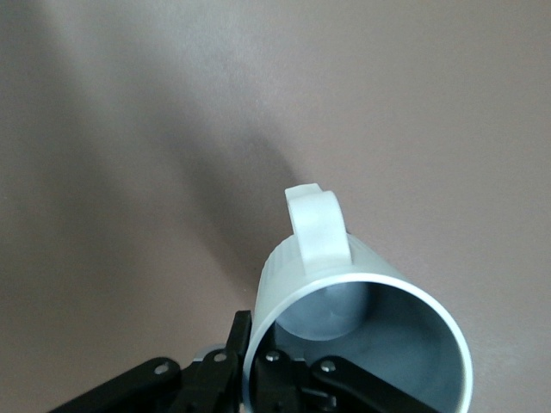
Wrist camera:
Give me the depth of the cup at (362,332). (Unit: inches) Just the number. 8
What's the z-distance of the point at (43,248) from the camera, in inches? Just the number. 10
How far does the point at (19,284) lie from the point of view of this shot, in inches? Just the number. 10
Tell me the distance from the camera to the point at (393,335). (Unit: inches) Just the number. 7
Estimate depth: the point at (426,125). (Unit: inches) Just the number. 9
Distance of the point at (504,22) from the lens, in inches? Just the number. 9
